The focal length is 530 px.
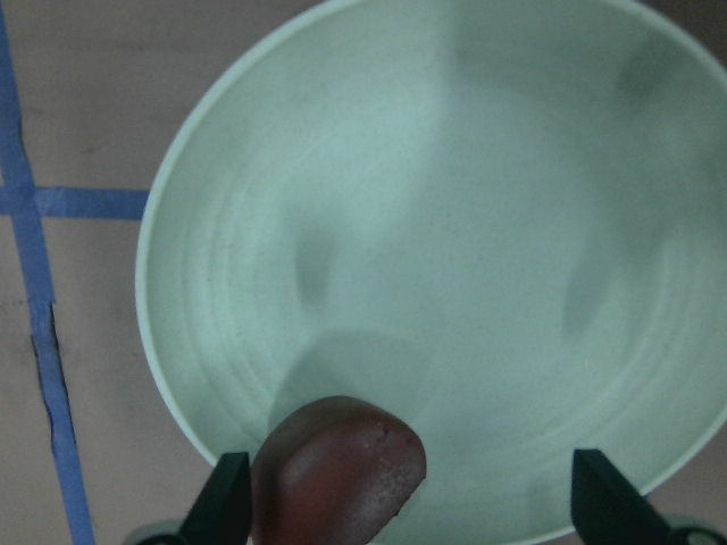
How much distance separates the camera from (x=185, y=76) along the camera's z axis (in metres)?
0.159

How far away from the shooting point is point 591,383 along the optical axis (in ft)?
0.652

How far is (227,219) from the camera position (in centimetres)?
16.8

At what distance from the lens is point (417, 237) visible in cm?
17.7

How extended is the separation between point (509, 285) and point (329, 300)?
63 millimetres

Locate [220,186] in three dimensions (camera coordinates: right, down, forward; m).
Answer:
(-0.045, -0.026, 0.160)

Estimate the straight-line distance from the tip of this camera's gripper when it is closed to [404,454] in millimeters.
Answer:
17

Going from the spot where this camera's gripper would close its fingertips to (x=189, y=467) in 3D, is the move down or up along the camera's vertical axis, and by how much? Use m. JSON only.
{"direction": "down", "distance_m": 0.023}

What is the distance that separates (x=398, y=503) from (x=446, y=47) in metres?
0.142

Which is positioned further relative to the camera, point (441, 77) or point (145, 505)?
point (145, 505)

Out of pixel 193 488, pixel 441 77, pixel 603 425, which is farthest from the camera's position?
pixel 193 488

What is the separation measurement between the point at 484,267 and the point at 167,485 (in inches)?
6.31

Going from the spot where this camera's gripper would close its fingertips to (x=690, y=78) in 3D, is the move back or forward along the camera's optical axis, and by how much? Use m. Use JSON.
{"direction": "back", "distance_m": 0.020}

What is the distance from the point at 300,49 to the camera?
139mm

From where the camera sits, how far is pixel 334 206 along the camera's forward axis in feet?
0.563

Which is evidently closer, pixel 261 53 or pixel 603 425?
pixel 261 53

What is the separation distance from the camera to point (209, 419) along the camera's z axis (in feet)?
0.606

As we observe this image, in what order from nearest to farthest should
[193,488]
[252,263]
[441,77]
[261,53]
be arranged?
[261,53] < [441,77] < [252,263] < [193,488]

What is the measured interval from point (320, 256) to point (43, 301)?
102mm

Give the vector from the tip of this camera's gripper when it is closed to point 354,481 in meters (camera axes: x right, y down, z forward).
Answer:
(-0.016, 0.008, 0.006)

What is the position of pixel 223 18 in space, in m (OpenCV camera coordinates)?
(-0.042, -0.074, 0.153)

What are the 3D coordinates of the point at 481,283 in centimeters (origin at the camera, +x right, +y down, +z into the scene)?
(3.9, 0.4, 18.4)

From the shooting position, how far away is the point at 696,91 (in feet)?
0.468

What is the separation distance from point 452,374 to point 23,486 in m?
0.187

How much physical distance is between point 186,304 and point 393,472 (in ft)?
0.287

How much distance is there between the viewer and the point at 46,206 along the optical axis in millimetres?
174

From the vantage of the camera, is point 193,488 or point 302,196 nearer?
point 302,196
